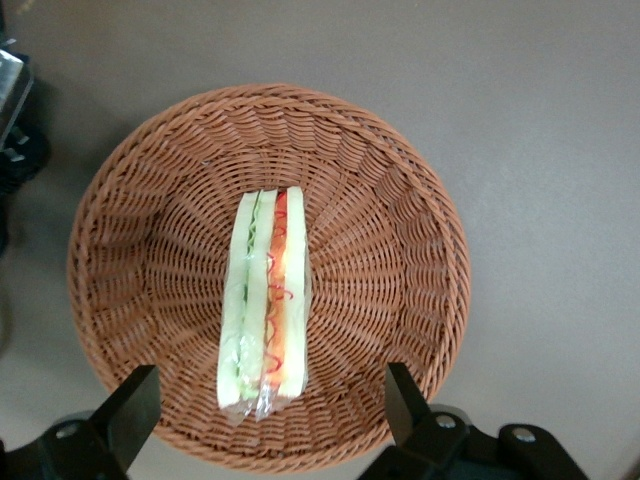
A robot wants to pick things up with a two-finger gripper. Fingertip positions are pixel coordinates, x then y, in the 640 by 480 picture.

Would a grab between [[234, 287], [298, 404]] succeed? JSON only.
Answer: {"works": false, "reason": "slips"}

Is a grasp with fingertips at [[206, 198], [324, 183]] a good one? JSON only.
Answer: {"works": false, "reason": "slips"}

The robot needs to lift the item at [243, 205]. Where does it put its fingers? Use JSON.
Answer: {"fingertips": [[197, 352], [338, 338]]}

